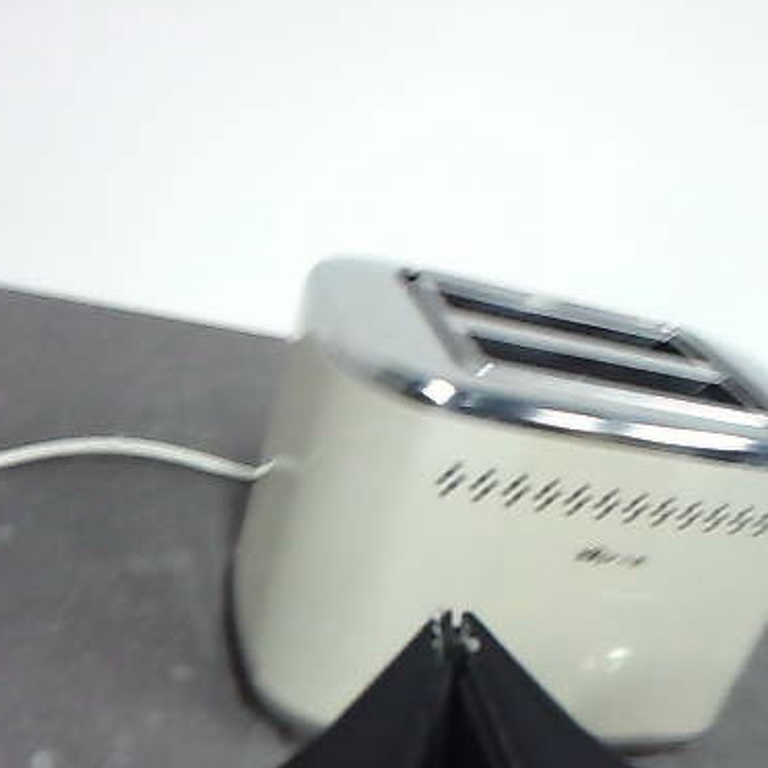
- quick check: the toaster at x=521, y=539 left or right of the tool tip
a) right
b) left
- a
- Please report the distance between the lens and the toaster at x=521, y=539.
a) 9.0in
b) 14.4in
- b
